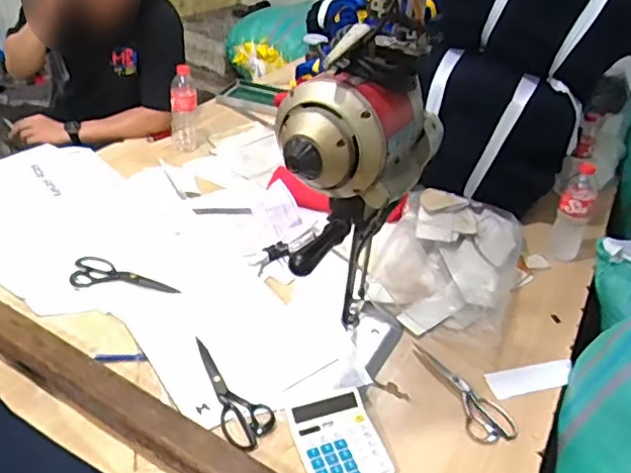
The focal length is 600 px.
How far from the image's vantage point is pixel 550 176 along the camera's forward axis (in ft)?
4.303

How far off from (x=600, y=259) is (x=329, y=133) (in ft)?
2.717

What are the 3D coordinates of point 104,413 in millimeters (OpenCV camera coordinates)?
(-297, 250, 846)

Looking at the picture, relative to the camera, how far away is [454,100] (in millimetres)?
1294

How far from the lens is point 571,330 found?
1.090 meters

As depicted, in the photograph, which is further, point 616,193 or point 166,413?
point 616,193

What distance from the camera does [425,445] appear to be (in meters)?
0.879

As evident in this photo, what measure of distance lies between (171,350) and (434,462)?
0.441m

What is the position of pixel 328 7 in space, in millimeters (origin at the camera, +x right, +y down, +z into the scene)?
(44, -802, 2080)

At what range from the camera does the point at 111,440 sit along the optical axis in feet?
2.737

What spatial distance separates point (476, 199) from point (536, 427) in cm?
58.0

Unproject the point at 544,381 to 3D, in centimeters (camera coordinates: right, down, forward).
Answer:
(38.1, 24.1, 99.7)

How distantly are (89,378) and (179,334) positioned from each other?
162mm

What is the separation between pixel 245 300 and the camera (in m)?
1.090

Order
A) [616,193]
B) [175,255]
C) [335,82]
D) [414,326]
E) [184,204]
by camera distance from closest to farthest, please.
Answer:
[335,82], [414,326], [175,255], [184,204], [616,193]

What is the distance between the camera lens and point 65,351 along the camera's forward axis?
915mm

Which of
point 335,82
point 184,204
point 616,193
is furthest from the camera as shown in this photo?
point 616,193

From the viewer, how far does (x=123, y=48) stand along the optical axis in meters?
1.541

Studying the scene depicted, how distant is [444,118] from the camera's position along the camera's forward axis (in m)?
1.317

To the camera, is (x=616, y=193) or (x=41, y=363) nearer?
(x=41, y=363)

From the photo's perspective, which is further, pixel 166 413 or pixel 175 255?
pixel 175 255

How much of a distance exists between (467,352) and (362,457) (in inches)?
11.45

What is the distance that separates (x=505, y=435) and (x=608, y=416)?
0.482 feet
